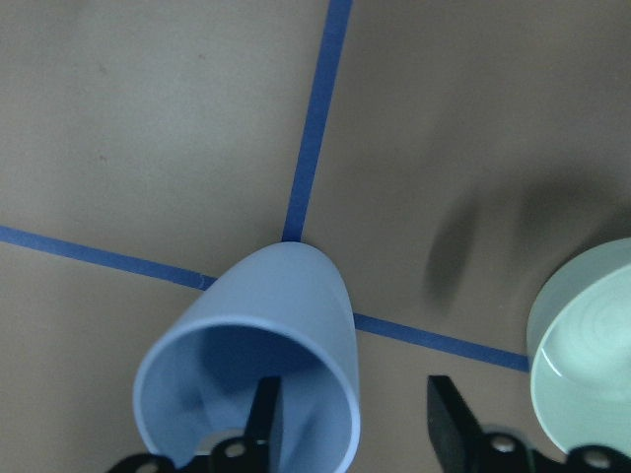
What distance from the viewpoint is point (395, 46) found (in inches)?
8.04

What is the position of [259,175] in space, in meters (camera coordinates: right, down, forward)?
(-0.030, -0.032, 0.233)

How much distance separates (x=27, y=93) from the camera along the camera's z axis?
0.231m

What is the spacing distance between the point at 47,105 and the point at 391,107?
0.569 feet

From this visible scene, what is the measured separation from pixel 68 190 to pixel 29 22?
0.084m

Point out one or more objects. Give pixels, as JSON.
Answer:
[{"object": "cup", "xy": [267, 336]}]

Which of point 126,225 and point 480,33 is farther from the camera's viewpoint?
point 126,225

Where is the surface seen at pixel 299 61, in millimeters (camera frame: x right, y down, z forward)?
(-9, -82, 211)

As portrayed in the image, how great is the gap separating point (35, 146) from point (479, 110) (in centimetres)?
22.6

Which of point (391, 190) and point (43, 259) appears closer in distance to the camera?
point (391, 190)

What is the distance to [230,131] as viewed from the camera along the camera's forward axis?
22.6cm

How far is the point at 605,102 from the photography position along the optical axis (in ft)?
0.664

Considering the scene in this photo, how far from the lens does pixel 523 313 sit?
0.793 feet

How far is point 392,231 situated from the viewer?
235 mm

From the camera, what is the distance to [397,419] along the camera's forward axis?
275 millimetres

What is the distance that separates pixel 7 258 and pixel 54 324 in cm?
4.8

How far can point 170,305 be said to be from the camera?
0.873ft

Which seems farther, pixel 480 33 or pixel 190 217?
pixel 190 217
